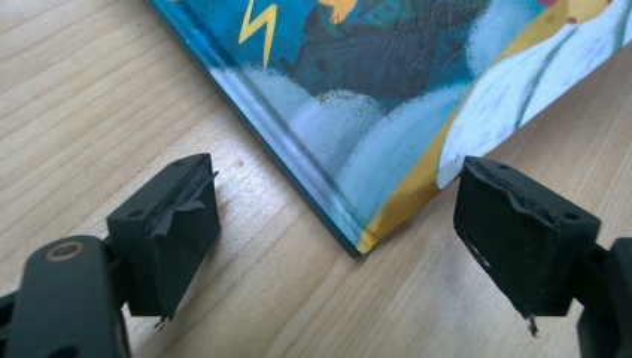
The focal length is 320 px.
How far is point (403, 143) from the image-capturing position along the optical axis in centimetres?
11.2

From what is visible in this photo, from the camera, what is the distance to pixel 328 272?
105 millimetres

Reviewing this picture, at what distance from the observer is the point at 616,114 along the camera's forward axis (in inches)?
5.81

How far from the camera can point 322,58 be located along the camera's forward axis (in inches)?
4.64

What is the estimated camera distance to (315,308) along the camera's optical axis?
100mm

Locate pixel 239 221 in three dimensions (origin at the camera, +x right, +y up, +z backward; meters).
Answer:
(-0.025, -0.014, -0.106)

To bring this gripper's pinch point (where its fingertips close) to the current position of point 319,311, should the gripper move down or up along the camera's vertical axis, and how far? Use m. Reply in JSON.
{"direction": "down", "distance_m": 0.039}

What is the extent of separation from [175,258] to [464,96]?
10.3 cm

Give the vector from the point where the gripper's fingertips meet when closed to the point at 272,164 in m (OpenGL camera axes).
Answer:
(-0.025, 0.007, -0.004)

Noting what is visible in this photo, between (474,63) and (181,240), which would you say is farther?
(474,63)

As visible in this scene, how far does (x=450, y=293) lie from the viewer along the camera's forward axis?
108mm

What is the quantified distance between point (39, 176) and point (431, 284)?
0.132 metres

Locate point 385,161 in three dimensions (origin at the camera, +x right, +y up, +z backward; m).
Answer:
(0.023, 0.006, -0.109)

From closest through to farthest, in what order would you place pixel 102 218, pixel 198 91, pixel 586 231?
pixel 586 231, pixel 102 218, pixel 198 91

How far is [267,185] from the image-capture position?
11.2cm

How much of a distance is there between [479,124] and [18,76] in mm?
161

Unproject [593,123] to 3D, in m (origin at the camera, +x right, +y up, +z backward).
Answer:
(0.125, 0.025, -0.144)

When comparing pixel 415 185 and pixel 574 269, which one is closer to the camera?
pixel 574 269

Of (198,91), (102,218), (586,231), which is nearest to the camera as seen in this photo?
(586,231)

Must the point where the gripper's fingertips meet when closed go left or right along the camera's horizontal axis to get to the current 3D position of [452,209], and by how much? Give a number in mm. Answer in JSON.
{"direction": "right", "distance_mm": 41}

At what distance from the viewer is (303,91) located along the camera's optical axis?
117 mm

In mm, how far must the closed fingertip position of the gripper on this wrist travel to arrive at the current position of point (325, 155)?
12

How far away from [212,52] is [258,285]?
0.086 meters

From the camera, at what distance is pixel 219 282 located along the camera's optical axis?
0.099m

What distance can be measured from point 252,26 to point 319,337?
0.365ft

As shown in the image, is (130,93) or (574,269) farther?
(130,93)

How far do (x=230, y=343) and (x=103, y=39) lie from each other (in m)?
0.120
